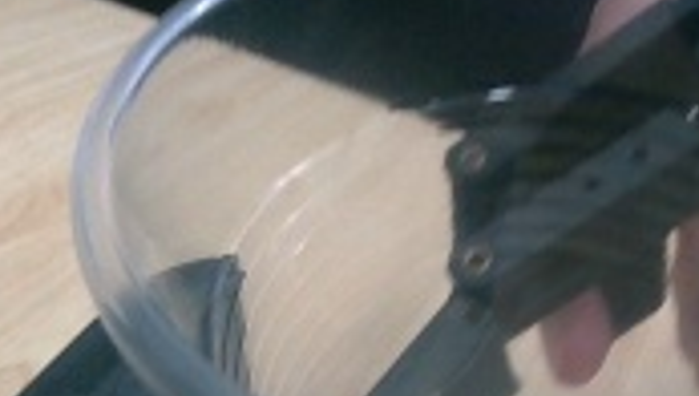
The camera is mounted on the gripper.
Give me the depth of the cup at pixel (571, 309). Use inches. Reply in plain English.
The camera is separated from the cup at pixel (571, 309) by 5.4 in.
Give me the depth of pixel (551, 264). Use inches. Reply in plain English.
The camera is separated from pixel (551, 264) by 5.3 in.
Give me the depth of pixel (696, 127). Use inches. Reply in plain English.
The camera is separated from pixel (696, 127) by 4.9 in.
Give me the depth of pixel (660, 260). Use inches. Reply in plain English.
The camera is separated from pixel (660, 260) by 5.1 in.
